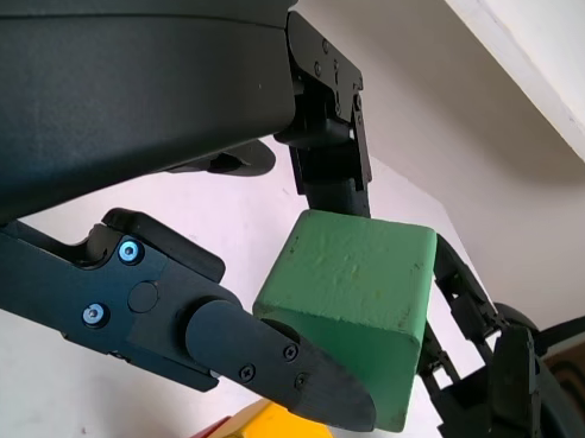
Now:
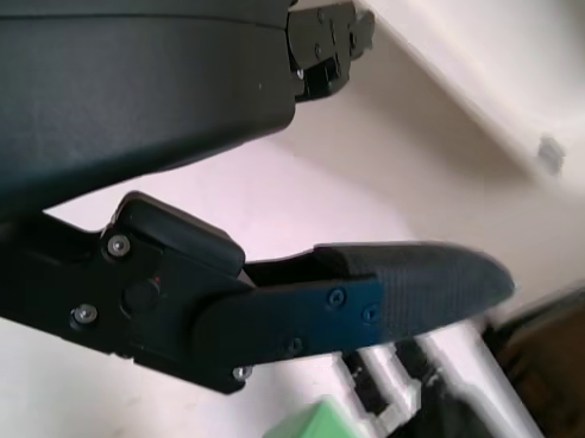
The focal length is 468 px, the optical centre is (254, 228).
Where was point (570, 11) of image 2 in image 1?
out of view
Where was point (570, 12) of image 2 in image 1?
out of view
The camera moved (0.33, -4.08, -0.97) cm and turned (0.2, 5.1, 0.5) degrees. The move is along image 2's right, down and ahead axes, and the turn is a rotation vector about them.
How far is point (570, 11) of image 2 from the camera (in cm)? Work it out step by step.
In image 1: out of view, so can't triangulate
Depth by eye: about 56.2 cm
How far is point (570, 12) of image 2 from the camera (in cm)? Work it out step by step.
In image 1: out of view, so can't triangulate
Depth by eye: about 56.4 cm
